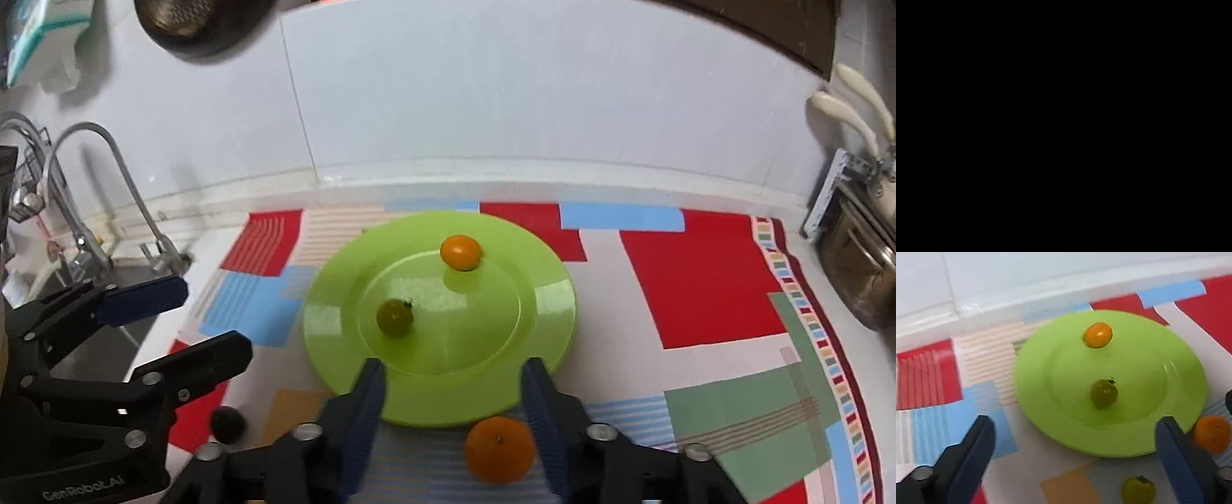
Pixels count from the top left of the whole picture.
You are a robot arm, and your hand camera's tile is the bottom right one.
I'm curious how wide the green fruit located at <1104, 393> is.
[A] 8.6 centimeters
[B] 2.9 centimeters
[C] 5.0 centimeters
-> [B]
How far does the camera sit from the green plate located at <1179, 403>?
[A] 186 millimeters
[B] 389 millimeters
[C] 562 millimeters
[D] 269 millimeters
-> [D]
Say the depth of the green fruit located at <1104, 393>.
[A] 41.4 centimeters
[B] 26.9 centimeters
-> [B]
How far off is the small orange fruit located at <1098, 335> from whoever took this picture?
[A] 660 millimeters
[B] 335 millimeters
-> [B]
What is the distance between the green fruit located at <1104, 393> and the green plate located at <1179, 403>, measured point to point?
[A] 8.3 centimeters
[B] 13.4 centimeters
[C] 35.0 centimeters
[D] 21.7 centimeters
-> [A]
